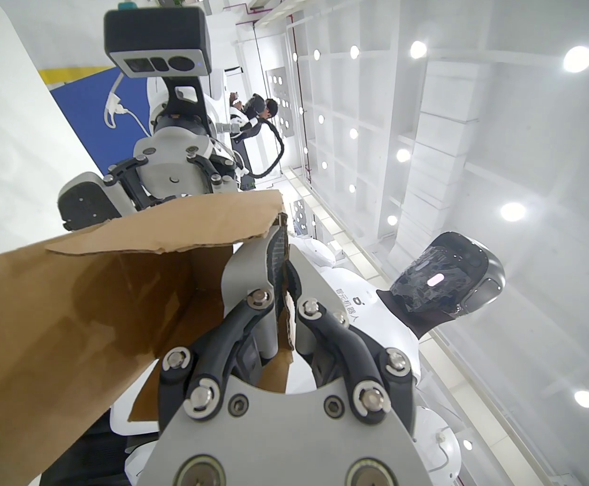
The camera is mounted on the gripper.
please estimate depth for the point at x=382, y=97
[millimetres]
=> 4457 mm
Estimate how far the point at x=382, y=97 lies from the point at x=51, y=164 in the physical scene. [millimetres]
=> 5337 mm
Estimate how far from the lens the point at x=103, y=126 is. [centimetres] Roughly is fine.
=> 121 cm
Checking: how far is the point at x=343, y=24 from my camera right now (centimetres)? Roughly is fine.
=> 466 cm
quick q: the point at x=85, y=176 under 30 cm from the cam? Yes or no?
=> Yes
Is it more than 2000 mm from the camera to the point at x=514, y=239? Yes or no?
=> Yes
